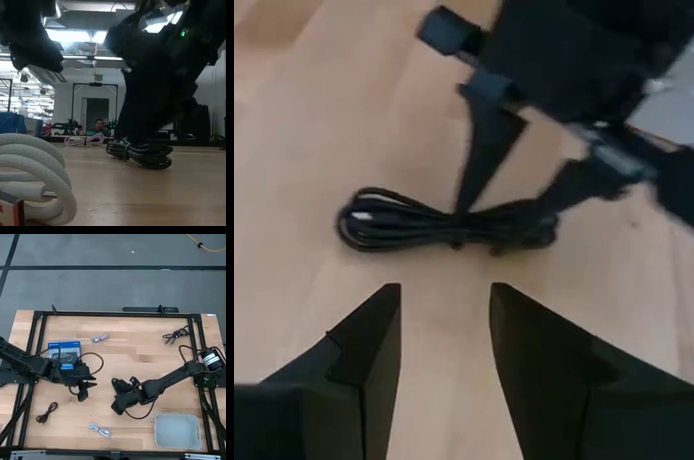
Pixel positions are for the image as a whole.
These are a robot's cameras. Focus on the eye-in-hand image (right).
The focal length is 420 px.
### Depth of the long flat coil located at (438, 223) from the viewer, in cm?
roughly 26.2 cm

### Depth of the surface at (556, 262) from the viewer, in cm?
roughly 29.9 cm

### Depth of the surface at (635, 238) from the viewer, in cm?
roughly 33.3 cm

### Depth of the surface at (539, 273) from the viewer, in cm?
roughly 28.9 cm

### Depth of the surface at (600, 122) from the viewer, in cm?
roughly 21.5 cm

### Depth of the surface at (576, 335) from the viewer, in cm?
roughly 7.9 cm

